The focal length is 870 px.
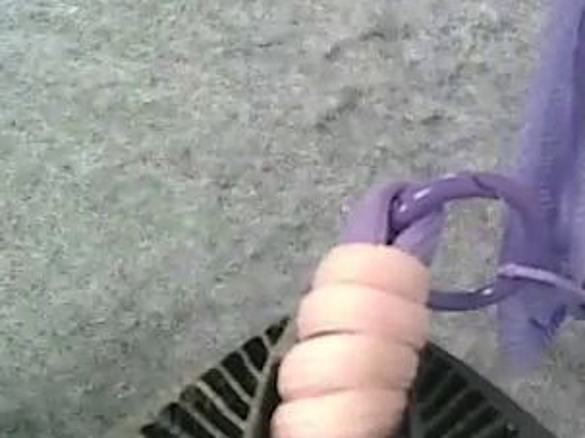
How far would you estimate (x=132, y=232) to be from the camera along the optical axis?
0.941ft

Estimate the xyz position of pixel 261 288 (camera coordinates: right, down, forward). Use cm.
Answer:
(-0.9, 2.1, 26.9)

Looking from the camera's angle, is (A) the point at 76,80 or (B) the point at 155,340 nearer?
(B) the point at 155,340

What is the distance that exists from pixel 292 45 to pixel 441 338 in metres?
0.131

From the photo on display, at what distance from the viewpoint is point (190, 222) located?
11.26 inches

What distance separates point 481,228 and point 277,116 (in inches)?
3.31

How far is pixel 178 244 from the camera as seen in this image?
11.11 inches

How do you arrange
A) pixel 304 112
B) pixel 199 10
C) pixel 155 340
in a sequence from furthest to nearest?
pixel 199 10 > pixel 304 112 > pixel 155 340

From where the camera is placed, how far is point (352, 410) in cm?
10.5

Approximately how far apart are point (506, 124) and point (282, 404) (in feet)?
0.665

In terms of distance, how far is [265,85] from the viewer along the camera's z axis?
1.033 feet

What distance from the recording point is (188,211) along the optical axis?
28.9 centimetres

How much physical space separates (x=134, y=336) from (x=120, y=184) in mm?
57

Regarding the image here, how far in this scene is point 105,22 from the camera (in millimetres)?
342

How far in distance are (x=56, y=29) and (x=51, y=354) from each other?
5.36 inches

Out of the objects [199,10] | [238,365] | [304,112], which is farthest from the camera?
[199,10]

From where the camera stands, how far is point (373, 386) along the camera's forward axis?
107 millimetres

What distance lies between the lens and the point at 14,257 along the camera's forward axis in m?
0.287

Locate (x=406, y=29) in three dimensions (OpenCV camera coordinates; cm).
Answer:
(4.2, -7.1, 32.2)

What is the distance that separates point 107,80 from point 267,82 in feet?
0.192

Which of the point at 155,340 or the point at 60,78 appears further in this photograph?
the point at 60,78

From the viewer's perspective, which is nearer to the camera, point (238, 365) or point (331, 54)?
point (238, 365)

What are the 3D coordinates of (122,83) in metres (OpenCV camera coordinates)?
(-0.061, -0.049, 0.323)
